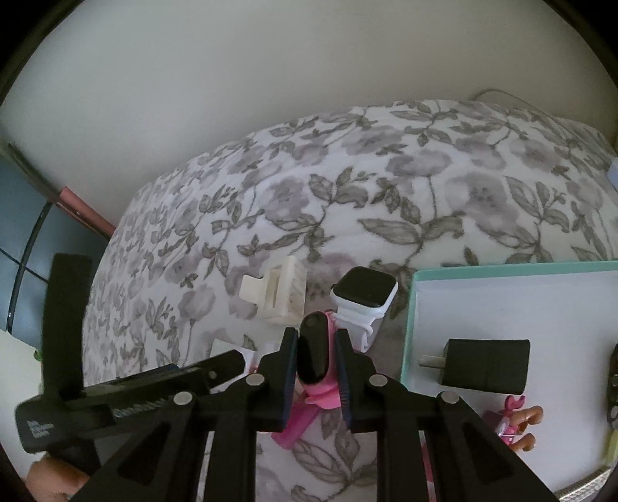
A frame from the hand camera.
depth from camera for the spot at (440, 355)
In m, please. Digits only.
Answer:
0.137
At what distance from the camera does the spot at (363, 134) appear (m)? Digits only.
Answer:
0.265
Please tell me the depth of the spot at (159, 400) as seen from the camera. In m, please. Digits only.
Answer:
0.086
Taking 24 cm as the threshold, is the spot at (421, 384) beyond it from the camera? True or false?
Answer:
false
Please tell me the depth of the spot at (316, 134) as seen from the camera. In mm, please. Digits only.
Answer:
304
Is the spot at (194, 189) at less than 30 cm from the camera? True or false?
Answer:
false
